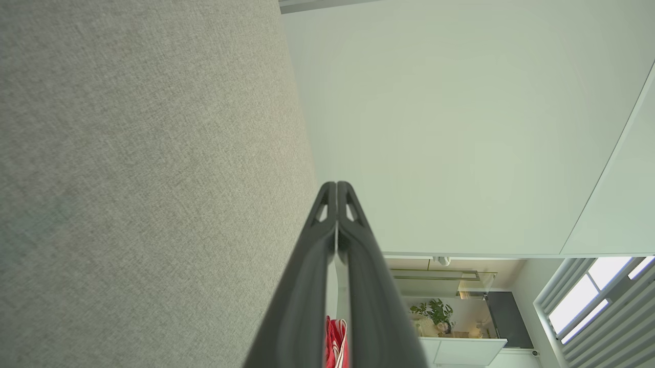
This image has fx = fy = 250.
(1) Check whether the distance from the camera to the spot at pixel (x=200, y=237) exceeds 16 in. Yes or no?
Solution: no
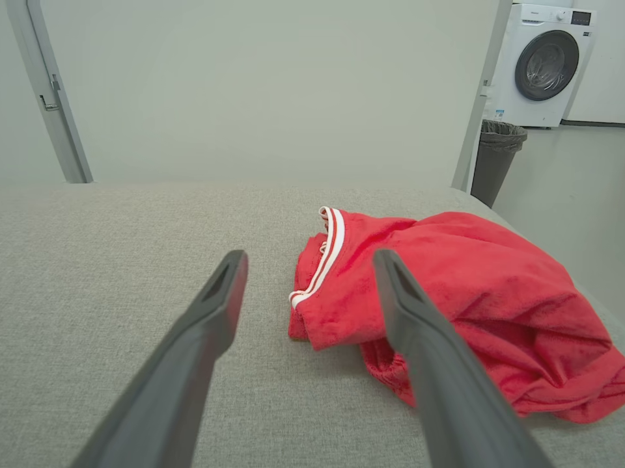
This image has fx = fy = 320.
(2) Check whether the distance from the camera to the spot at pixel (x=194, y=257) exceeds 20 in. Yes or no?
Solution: no
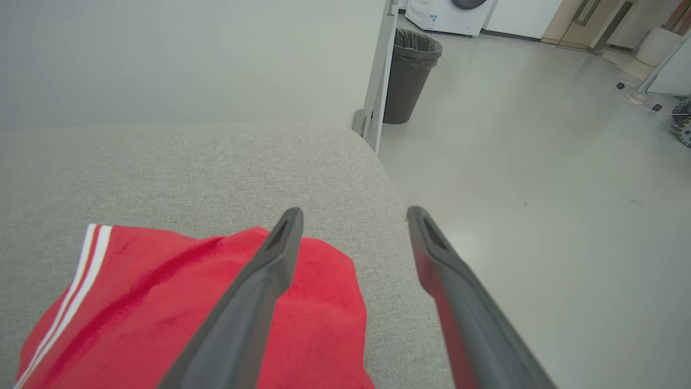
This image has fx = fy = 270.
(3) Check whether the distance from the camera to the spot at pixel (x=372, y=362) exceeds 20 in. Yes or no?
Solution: no
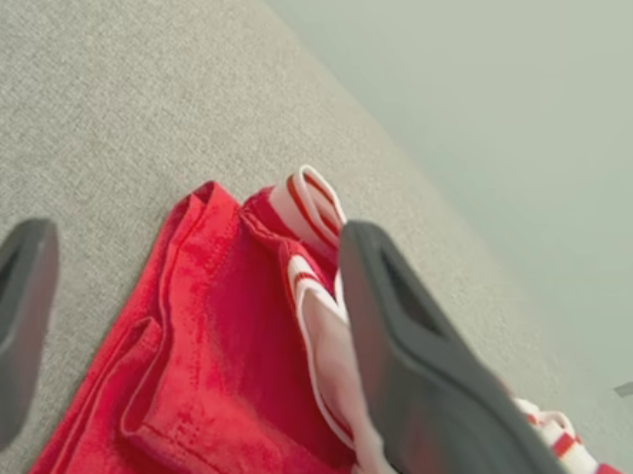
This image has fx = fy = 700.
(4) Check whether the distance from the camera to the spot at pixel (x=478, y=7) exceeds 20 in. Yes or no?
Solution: yes
